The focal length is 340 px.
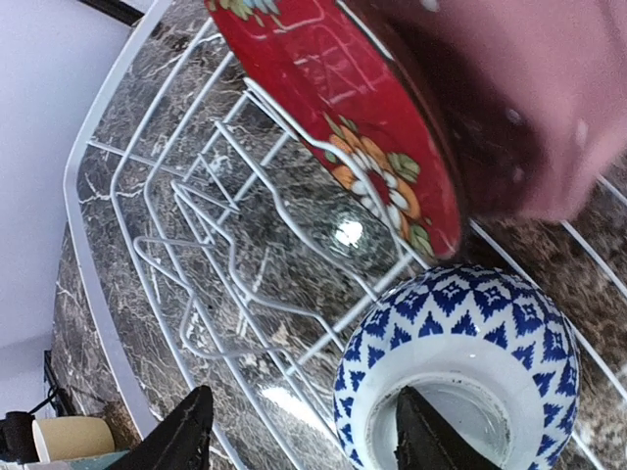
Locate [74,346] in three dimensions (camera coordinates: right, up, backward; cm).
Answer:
(-37.0, -17.7, -43.4)

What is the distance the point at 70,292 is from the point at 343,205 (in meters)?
0.497

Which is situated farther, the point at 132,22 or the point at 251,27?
the point at 132,22

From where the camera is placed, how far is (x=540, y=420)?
74 mm

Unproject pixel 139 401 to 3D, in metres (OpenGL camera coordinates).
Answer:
(-0.072, -0.073, -0.123)

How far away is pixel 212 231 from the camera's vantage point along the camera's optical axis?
0.884 feet

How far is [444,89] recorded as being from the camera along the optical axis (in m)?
0.106

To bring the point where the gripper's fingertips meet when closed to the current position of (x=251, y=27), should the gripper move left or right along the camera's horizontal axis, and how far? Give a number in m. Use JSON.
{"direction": "left", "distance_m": 0.025}

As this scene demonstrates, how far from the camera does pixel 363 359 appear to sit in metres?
0.112

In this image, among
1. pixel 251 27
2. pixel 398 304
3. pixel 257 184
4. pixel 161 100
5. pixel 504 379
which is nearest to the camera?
pixel 504 379

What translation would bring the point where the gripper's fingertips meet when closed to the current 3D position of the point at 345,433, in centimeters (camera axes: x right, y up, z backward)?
(1.5, -2.4, -1.9)

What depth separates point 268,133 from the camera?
0.249 m

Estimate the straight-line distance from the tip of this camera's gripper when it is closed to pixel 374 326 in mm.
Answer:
38

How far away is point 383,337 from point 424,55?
0.098 metres

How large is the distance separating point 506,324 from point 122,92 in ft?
1.785

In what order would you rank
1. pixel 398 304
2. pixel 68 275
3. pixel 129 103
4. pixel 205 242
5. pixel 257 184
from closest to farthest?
pixel 398 304 < pixel 257 184 < pixel 205 242 < pixel 129 103 < pixel 68 275

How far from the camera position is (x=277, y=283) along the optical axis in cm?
22.6

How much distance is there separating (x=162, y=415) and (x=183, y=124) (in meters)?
0.294

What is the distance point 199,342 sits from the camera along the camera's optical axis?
26.4 cm

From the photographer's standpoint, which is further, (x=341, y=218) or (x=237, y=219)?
(x=237, y=219)

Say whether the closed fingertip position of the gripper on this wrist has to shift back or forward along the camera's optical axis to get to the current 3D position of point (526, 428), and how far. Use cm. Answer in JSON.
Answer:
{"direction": "back", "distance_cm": 1.8}

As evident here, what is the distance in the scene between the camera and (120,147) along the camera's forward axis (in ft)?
1.311

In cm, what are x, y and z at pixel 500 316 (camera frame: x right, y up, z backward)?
(5.9, -2.5, -8.8)

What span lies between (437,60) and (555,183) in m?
0.055

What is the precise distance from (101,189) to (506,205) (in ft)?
1.584

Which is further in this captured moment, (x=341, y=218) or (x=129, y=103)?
(x=129, y=103)

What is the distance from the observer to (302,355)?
20.9 centimetres
